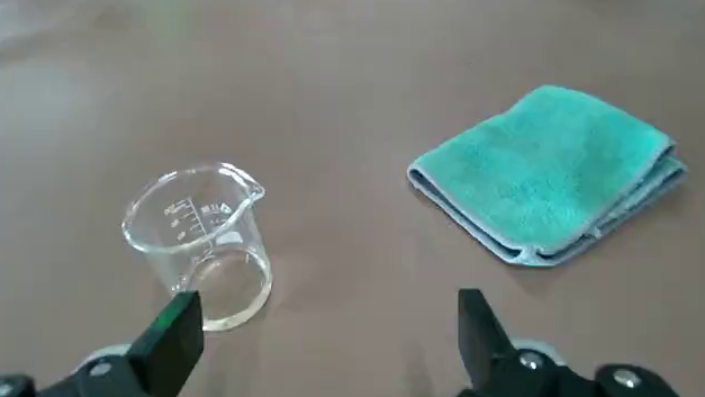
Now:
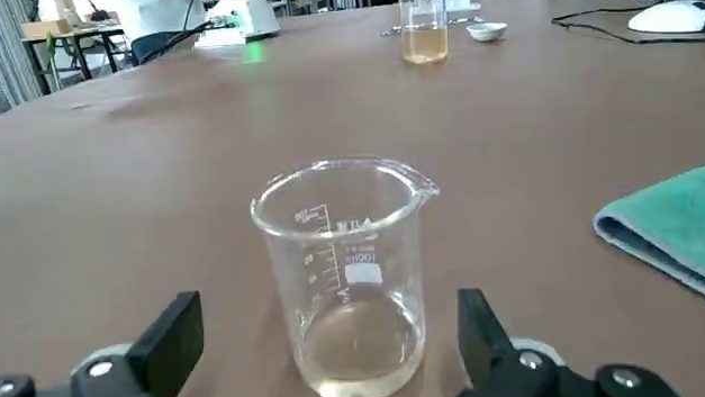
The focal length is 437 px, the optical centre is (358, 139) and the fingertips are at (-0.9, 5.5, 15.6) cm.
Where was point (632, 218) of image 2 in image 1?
[430, 170]
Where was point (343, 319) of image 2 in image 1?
[213, 274]
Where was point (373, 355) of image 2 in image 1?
[235, 298]
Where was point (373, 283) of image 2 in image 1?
[236, 243]
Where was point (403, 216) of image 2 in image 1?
[238, 217]
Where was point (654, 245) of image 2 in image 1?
[439, 192]
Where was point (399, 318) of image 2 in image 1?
[254, 267]
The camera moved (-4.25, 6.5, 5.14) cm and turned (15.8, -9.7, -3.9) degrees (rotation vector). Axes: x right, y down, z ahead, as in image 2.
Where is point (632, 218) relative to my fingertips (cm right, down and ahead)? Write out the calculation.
Match in image 1: (430, 170)
Lens distortion: small
Corrected for the turn = (430, 170) rotated by (-15.8, 9.7, 3.9) degrees = (510, 310)
Parallax in x = 510 − 632 = -122 px
Pixels from centre = 510 − 358 = 152 px
Depth = (focal length × move right − pixels from centre × move ahead) / parallax = (437 × (-4.25) − 152 × 5.14) / (-122) = (-1857.25 − 781.28) / (-122) = -2638.53 / (-122) = 21.6 cm
Right of the camera ≈ 13.7 cm
Down from the camera ≈ 4.0 cm
From the fingertips = (right, down, depth) − fingertips = (13.7, 4.0, 21.6) − (-0.9, 5.5, 15.6) = (14.6, -1.5, 6.0) cm
Between the fingers? no
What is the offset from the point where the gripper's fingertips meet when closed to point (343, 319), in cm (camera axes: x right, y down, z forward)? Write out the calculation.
Match in image 1: (213, 274)
Lens distortion: small
Corrected for the turn = (213, 274) rotated by (-15.8, 9.7, 3.9) degrees = (265, 403)
Parallax in y = 403 − 319 = 84 px
Pixels from centre = 403 − 139 = 264 px
Depth = (focal length × move down − pixels from centre × move ahead) / parallax = (437 × 6.5 − 264 × 5.14) / 84 = (2840.5 − 1356.96) / 84 = 1483.54 / 84 = 17.7 cm
Right of the camera = (x − centre x) × depth / focal length = (343 − 358) × 17.7 / 437 = -0.6 cm
Down from the camera = (y − centre y) × depth / focal length = (319 − 139) × 17.7 / 437 = 7.3 cm
From the fingertips = (right, down, depth) − fingertips = (-0.6, 7.3, 17.7) − (-0.9, 5.5, 15.6) = (0.3, 1.8, 2.1) cm
Between the fingers? no
